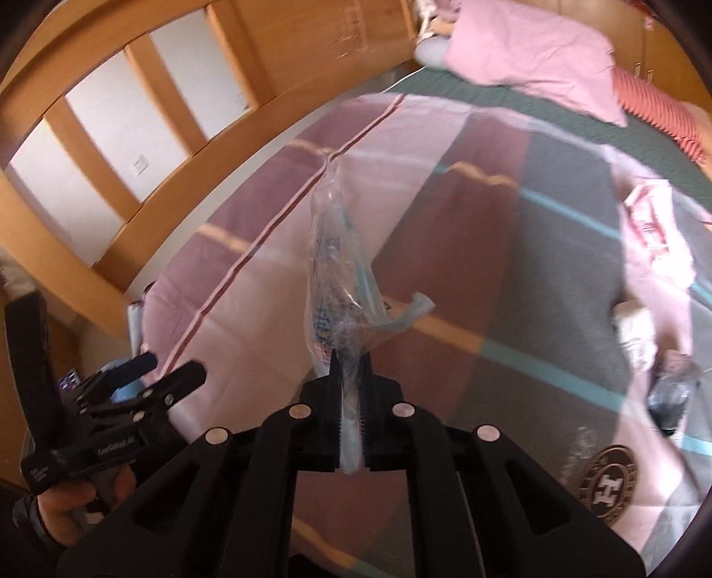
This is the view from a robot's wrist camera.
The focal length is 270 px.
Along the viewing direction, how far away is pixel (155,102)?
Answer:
23.3 cm.
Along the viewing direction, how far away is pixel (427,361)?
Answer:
20.2 cm.
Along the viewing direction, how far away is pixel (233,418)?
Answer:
20.9 cm.
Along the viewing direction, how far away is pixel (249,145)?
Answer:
39.3 cm.
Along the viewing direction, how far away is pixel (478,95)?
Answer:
43.9 cm.
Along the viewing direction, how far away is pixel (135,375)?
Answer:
18.0 cm.
